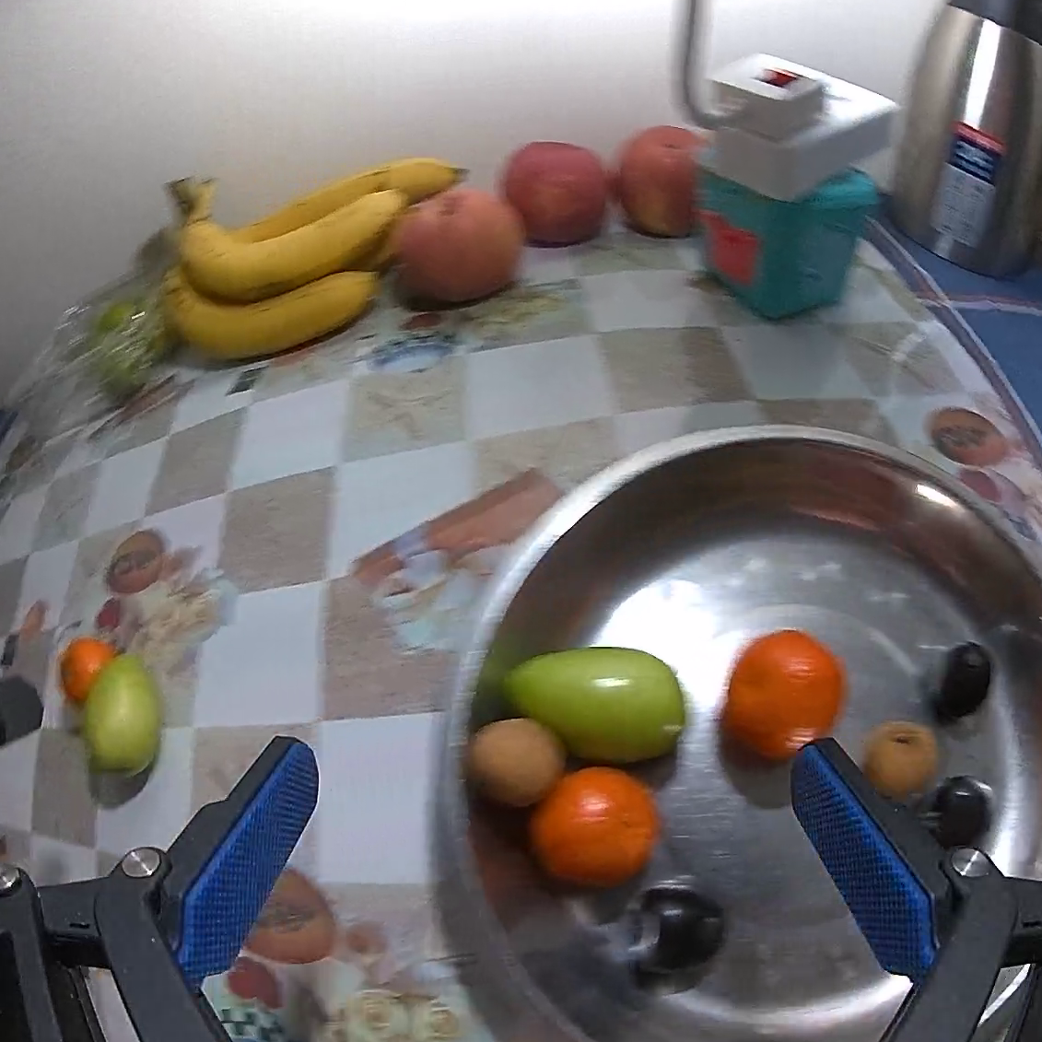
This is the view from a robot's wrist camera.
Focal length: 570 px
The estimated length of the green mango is 5.1 cm.
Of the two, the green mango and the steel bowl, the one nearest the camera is the green mango.
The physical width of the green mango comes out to 3.5 cm.
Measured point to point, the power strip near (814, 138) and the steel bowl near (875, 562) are 18.8 cm apart.
